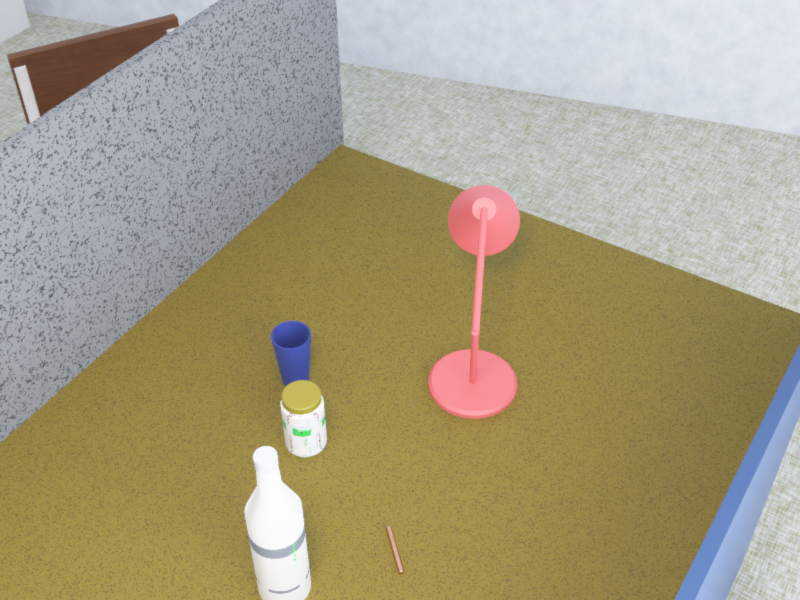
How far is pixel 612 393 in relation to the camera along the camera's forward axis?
5.892 feet

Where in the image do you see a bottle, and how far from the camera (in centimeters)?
(277, 533), 137.9 centimeters

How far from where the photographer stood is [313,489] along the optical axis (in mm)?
1656

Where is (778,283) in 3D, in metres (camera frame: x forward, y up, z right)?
(3.167, 0.049, 1.133)

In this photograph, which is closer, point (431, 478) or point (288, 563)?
point (288, 563)

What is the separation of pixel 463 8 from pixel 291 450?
2484mm

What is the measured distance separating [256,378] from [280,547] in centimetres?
47.5

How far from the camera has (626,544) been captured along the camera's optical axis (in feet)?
5.181

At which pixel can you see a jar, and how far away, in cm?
[303,418], 163.1 cm

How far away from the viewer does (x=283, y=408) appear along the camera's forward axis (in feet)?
5.392

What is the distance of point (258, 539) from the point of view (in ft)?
4.577

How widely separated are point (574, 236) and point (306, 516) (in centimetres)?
82.1

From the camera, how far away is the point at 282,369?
177.5cm

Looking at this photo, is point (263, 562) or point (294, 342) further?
point (294, 342)

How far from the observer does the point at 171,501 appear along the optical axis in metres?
1.641

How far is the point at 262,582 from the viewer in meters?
1.474

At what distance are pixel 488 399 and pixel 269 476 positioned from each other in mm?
535

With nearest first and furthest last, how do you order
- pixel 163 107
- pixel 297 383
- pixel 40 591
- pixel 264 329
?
pixel 40 591 → pixel 297 383 → pixel 163 107 → pixel 264 329

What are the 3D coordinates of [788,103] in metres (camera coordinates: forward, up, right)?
(3.653, 0.679, 1.342)
